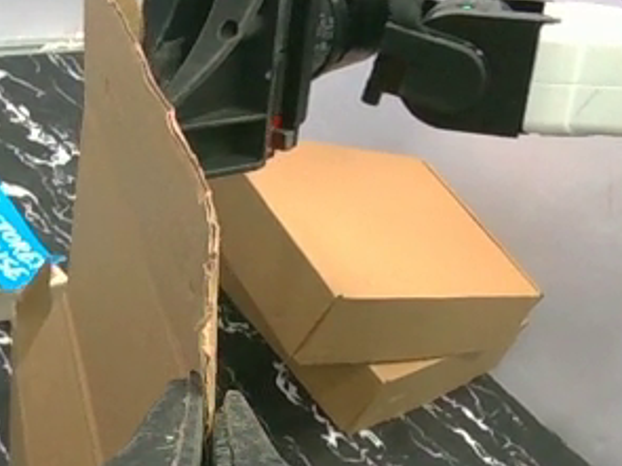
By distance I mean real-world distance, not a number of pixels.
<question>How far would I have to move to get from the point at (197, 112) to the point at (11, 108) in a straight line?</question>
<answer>Approximately 46.9 centimeters.</answer>
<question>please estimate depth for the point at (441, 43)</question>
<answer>40.3 centimeters or so.</answer>
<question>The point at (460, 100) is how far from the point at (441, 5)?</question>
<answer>5.0 centimeters</answer>
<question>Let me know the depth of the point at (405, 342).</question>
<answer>The camera is 63.2 centimeters from the point at (405, 342).</answer>
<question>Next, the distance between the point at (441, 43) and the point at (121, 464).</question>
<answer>Estimated: 33.6 centimeters.</answer>
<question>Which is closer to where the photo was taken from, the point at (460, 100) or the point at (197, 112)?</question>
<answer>the point at (197, 112)</answer>
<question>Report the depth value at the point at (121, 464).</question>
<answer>Looks like 10.0 centimeters.</answer>
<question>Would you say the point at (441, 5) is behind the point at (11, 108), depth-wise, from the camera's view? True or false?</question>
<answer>False</answer>
